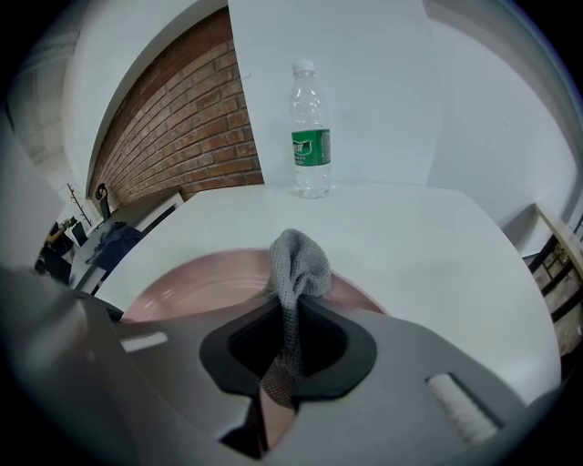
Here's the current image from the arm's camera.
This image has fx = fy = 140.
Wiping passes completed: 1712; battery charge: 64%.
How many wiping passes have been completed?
1712 wiping passes have been completed.

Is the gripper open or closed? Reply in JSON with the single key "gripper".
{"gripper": "closed"}

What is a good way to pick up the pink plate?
Grip the rim and keep it level

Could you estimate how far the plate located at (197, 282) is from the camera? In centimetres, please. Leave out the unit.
12

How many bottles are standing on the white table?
One

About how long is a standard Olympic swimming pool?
A standard Olympic swimming pool is 50 metres long.

